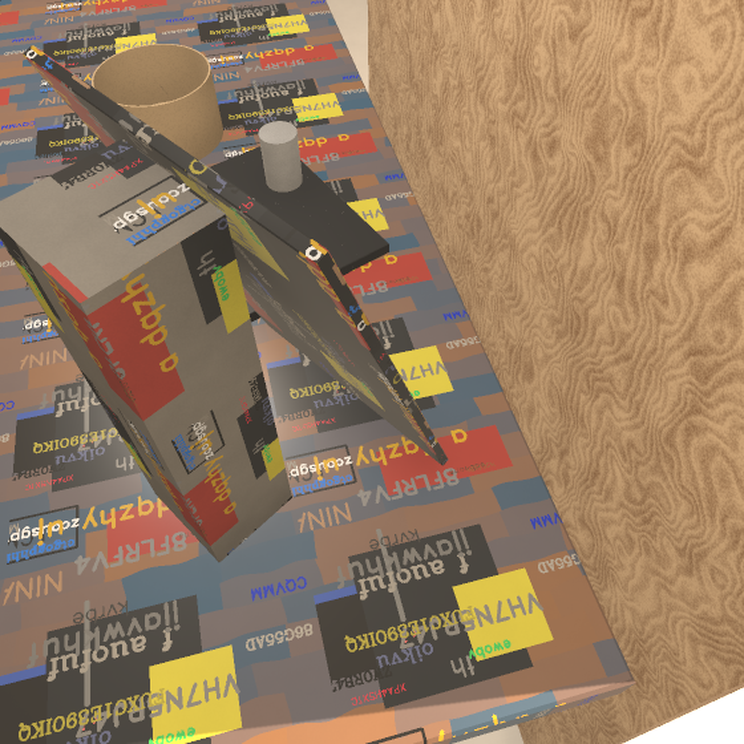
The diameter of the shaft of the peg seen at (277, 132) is 2.9 centimetres.
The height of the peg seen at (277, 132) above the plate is 4.4 centimetres.
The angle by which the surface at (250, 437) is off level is 90 deg.
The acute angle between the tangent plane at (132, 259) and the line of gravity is 90 deg.
